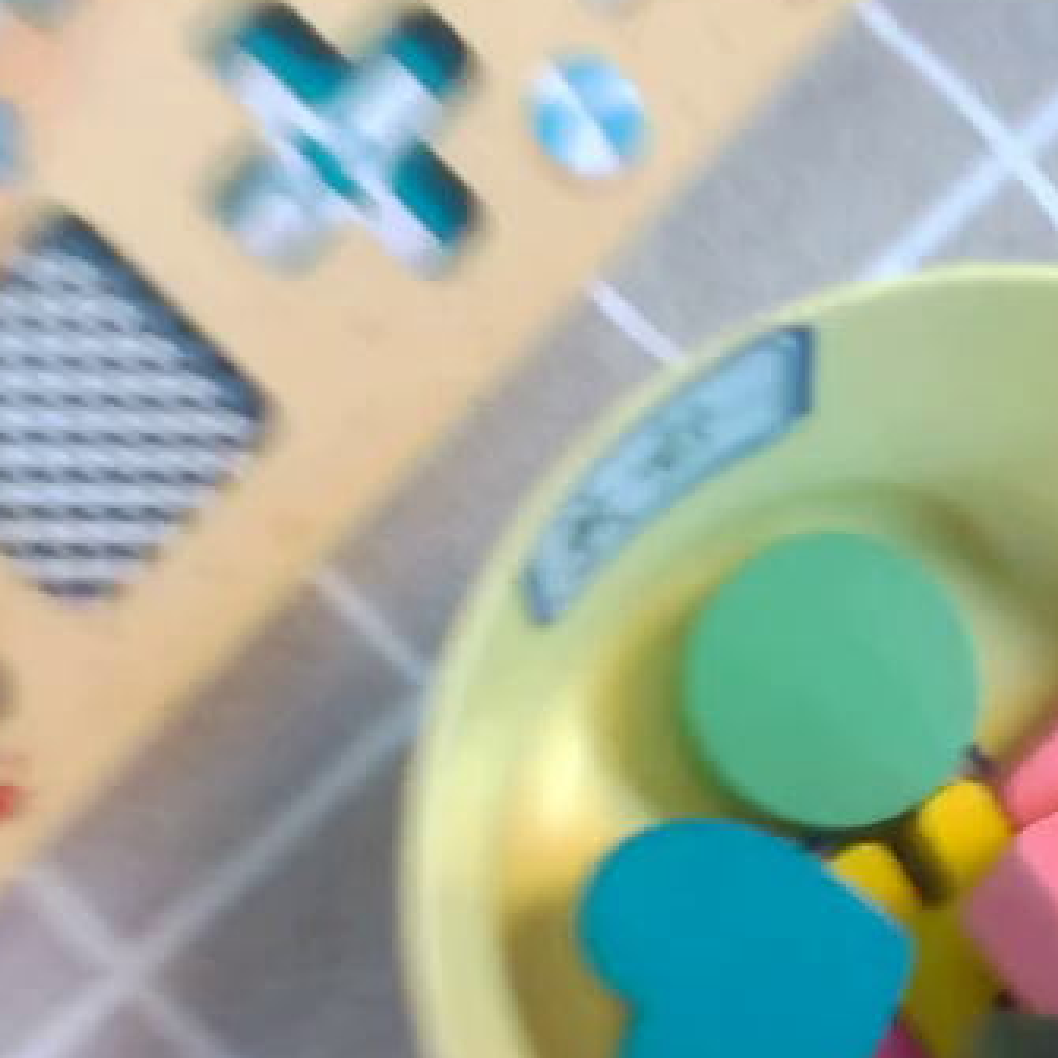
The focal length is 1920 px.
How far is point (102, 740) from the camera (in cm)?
21.8
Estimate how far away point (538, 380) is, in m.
0.223
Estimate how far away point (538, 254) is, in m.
0.225
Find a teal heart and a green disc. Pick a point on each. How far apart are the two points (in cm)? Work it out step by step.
Teal heart: pixel (753, 964), depth: about 19.2 cm
Green disc: pixel (832, 658), depth: about 20.3 cm
Gap in the image plane: about 3.3 cm
Depth gap = 20.3 - 19.2 = 1.1 cm
Total distance = sqrt(gap in the image plane^2 + depth gap^2) = sqrt(3.3^2 + 1.1^2) = 3.5 cm
